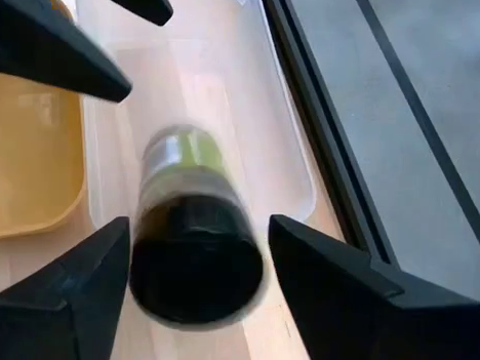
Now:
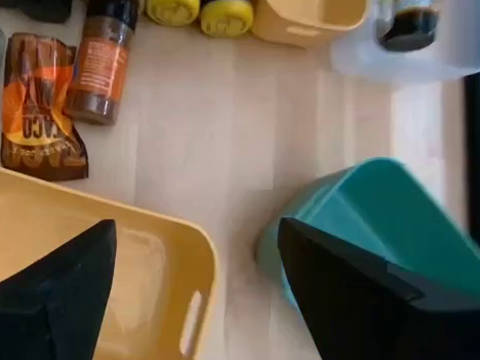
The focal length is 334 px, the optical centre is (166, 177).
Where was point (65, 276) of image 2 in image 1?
on the gripper
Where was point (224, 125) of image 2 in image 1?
out of view
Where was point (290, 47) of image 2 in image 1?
[31, 237]
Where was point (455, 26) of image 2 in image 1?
[293, 122]
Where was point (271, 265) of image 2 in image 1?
out of view
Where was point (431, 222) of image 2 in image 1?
out of view
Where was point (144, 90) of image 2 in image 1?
out of view
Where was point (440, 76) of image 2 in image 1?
hidden
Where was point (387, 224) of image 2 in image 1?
out of view
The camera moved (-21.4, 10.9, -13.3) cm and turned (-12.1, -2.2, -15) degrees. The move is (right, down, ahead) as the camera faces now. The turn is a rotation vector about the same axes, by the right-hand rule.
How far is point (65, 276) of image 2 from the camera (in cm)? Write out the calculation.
Match in image 1: it moves with the camera, so can't triangulate
Depth ≈ 6.6 cm
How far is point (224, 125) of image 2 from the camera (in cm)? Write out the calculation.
Match in image 1: out of view, so can't triangulate
Depth ≈ 33.5 cm
